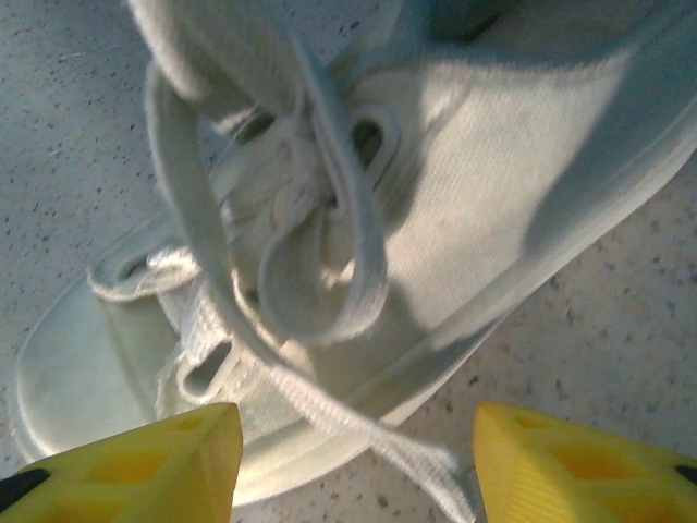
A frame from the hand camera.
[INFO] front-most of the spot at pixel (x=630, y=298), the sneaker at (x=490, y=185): the sneaker at (x=490, y=185)
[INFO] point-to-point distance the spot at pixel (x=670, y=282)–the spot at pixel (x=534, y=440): 97 mm
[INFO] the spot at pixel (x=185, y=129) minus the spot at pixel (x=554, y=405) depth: -46 mm
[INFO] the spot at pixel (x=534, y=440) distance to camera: 71 mm
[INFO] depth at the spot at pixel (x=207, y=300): 101 mm
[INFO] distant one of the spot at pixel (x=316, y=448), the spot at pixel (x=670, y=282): the spot at pixel (x=670, y=282)
